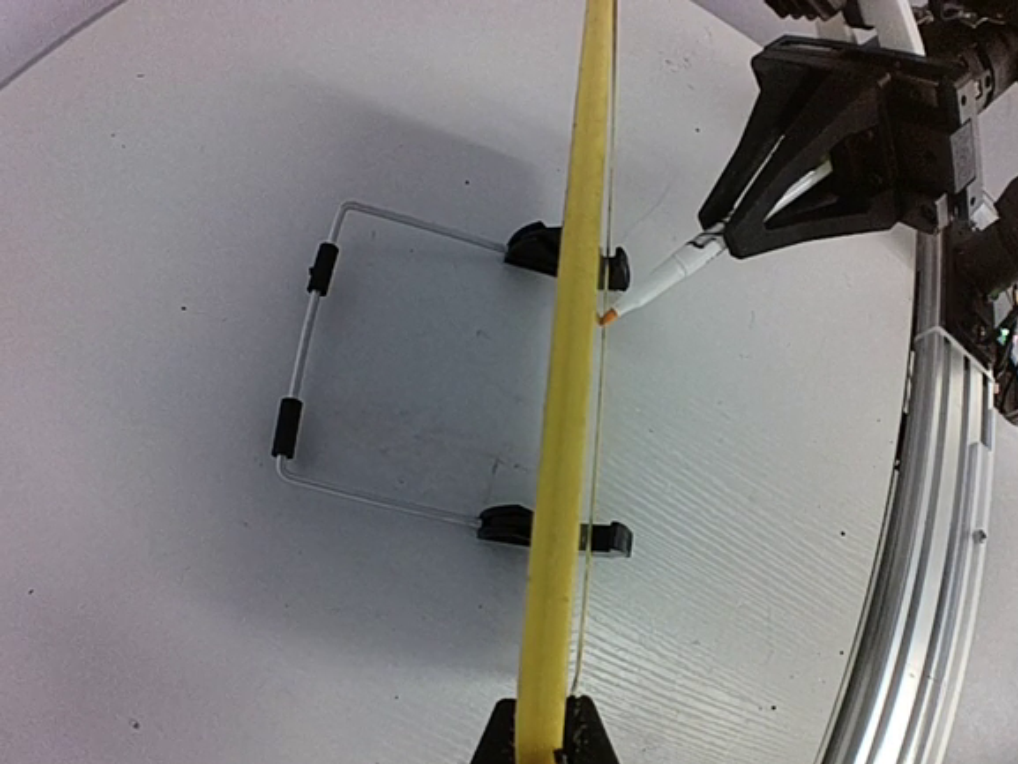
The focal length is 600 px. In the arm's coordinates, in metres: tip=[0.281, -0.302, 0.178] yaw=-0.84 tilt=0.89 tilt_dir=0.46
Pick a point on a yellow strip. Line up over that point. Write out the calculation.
Yellow strip: pixel (574, 406)
Going straight down, the gripper lands at: (430, 676)
Offset right in the picture ≈ -0.010 m (measured parallel to the ground, though from here the point appears right of the landing spot)
Offset up in the picture ≈ 0.040 m
Picture right, in the arm's axes = (cos(yaw), sin(yaw)) = (cos(-0.84), sin(-0.84)) = (0.667, -0.745)
Picture up, in the arm's axes = (-sin(yaw), cos(yaw)) = (0.745, 0.667)
Move = offset right * picture right + offset up * picture up = -0.010 * (0.667, -0.745) + 0.040 * (0.745, 0.667) = (0.023, 0.034) m
Target = tip + move = (0.281, -0.302) + (0.023, 0.034) = (0.304, -0.268) m
Distance to move = sqrt(0.023^2 + 0.034^2) = 0.041 m
Lined up to begin with (within 0.02 m)? 0.041 >= 0.02, so no
